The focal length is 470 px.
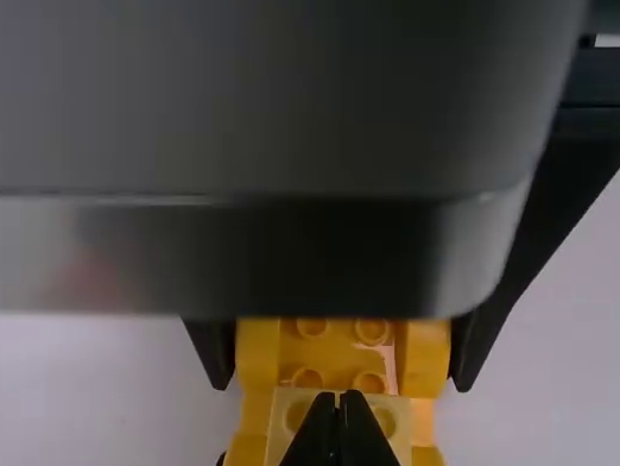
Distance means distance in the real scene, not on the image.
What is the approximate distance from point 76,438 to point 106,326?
0.111ft

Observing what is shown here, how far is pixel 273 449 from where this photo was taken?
0.101 meters

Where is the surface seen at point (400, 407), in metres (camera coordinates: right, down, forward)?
(0.022, 0.043, 0.112)

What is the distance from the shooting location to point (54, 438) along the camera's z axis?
14.0 centimetres

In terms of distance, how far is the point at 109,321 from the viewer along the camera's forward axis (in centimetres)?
15.1

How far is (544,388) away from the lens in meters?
0.139

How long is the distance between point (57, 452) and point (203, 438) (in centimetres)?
4.3

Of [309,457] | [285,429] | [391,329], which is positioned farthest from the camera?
[391,329]

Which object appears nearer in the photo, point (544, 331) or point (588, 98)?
point (588, 98)

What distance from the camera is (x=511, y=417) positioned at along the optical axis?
0.137 m

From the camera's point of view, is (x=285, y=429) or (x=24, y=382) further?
(x=24, y=382)

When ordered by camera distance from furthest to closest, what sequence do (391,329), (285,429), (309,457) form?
(391,329)
(285,429)
(309,457)

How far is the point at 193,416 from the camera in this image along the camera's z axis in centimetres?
14.1

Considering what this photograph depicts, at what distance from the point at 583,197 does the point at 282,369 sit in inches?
3.26

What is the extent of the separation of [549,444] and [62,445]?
0.147m

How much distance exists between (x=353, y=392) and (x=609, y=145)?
0.065m

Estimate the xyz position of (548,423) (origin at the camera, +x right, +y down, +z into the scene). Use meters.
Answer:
(0.073, 0.059, 0.136)

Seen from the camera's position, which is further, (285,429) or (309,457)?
(285,429)

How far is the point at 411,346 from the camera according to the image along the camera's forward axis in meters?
0.121

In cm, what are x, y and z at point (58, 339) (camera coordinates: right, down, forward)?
(-8.0, 3.4, 15.0)

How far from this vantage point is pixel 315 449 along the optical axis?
6.7cm

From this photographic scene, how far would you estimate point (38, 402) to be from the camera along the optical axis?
14.4 cm
